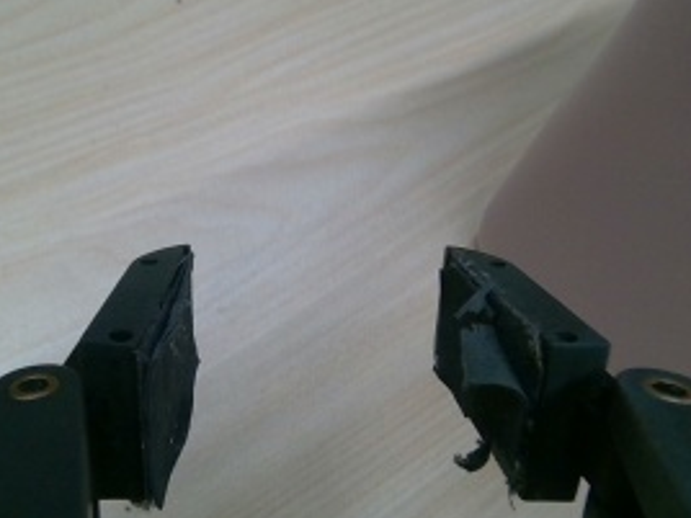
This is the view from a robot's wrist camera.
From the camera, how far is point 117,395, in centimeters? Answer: I'd say 7.0 centimeters.
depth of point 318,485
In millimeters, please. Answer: It's 152 millimeters away.
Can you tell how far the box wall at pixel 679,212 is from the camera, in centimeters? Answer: 13.7 centimeters from the camera.
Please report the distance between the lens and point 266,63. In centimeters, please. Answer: 23.0 centimeters or so.
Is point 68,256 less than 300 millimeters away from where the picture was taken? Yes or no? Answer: yes
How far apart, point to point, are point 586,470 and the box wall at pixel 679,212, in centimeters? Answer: I get 8.2 centimeters.
